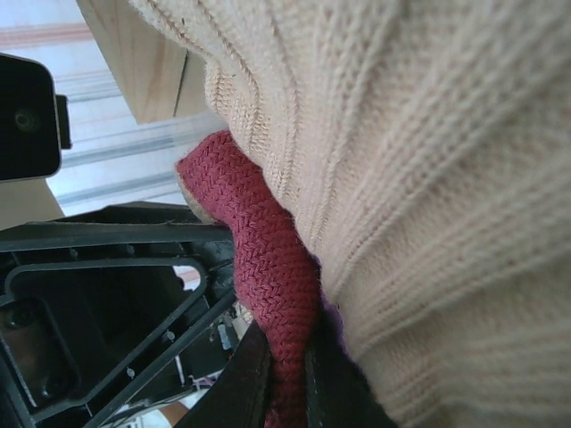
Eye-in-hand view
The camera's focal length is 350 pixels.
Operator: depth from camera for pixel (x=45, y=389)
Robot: approximately 103 mm
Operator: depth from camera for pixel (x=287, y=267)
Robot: approximately 80 mm
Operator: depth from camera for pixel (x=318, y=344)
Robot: approximately 72 mm
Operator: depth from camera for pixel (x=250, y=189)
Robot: approximately 86 mm
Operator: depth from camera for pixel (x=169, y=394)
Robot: approximately 430 mm
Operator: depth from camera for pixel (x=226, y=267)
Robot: approximately 98 mm
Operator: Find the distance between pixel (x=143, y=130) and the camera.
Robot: approximately 662 mm
